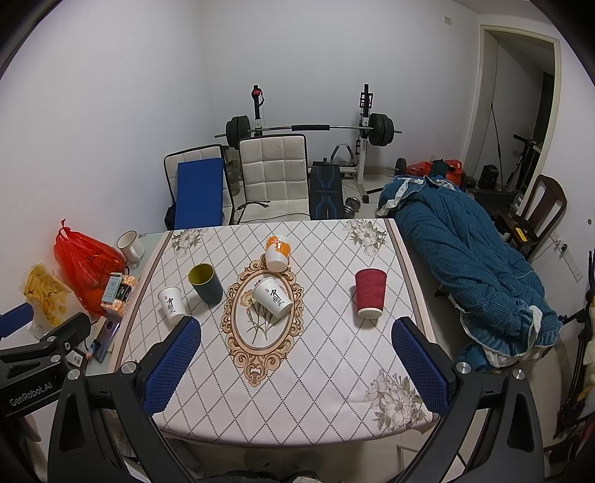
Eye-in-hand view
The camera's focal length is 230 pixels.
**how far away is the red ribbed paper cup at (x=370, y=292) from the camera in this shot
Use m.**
0.525m

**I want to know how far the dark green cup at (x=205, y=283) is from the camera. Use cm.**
52.1cm

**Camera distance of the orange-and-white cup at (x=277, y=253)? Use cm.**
62.6cm

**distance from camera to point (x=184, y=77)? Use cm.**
120.7cm

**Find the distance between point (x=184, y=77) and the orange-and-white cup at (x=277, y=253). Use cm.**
165.6cm

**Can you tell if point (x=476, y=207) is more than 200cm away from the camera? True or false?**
false

